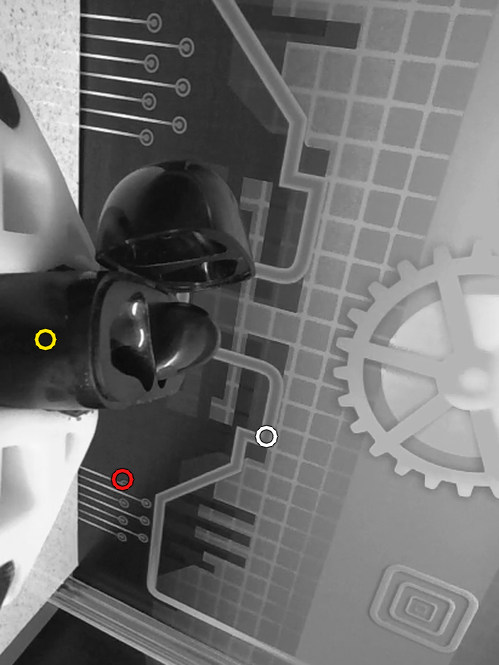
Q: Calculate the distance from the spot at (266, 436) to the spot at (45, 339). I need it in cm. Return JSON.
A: {"result_cm": 56.3}
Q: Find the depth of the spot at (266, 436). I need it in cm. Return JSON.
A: {"result_cm": 60.8}
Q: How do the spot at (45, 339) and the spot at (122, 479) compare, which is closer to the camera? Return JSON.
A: {"result": "spot at (45, 339)"}
